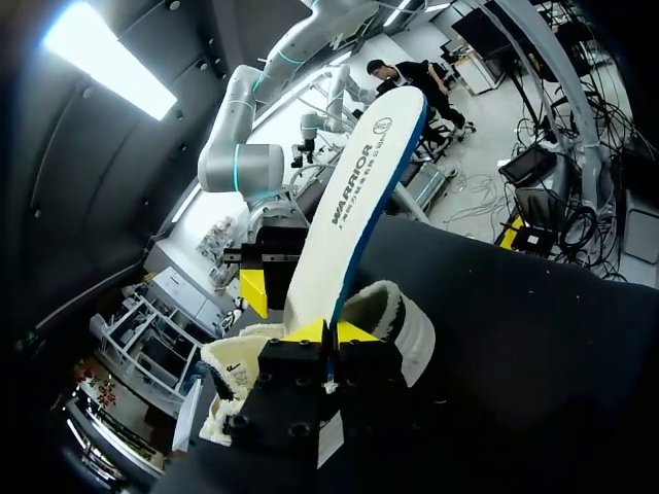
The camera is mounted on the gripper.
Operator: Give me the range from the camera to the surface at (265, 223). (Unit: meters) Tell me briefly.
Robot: Estimated at 0.27 meters.
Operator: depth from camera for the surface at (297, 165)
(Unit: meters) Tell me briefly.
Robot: 1.98 meters or so.
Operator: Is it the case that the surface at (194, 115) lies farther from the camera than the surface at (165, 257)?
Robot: no
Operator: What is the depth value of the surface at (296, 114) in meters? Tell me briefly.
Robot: 4.07 meters.
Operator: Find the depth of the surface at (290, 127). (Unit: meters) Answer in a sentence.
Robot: I'd say 4.12 meters.
